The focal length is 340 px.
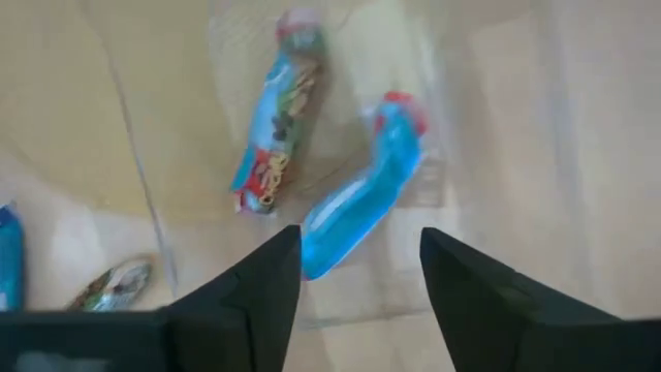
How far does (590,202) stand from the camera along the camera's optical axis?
0.205 m

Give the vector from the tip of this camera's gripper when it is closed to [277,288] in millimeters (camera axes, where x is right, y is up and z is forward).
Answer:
(-22, -5, -36)

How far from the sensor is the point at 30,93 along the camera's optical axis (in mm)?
236

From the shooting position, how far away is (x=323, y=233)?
0.193m

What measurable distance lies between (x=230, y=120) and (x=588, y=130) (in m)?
0.226

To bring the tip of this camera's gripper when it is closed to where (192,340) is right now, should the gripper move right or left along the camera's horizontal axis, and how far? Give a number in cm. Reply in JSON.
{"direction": "left", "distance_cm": 2.7}

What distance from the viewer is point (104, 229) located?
24.3cm

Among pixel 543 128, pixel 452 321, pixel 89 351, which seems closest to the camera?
pixel 89 351

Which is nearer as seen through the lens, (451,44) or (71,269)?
(451,44)

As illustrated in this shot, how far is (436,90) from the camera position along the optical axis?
0.207 metres

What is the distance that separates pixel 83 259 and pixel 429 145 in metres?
0.265

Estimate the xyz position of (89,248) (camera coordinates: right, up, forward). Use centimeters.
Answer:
(-18.0, -4.8, 24.6)

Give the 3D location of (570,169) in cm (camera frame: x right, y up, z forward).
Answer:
(14.9, 0.9, 20.4)

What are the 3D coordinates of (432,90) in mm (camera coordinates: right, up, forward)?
(64, 59, 207)

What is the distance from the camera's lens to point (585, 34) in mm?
195

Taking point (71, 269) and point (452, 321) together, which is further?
point (71, 269)

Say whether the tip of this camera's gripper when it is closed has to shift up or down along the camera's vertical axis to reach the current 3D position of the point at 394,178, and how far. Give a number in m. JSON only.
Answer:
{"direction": "up", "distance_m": 0.022}

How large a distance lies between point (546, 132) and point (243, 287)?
212 millimetres

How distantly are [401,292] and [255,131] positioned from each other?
14.2 cm

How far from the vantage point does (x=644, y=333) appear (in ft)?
0.118

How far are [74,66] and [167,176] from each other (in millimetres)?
100

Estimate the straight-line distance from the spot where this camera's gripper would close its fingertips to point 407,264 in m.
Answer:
0.124

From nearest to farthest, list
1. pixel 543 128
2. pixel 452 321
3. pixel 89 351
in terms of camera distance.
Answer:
pixel 89 351, pixel 452 321, pixel 543 128

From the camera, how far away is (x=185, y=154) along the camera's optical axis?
229 millimetres

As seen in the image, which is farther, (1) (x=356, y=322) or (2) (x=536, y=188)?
(1) (x=356, y=322)

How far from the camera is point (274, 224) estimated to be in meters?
0.228

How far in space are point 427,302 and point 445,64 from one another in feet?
0.508
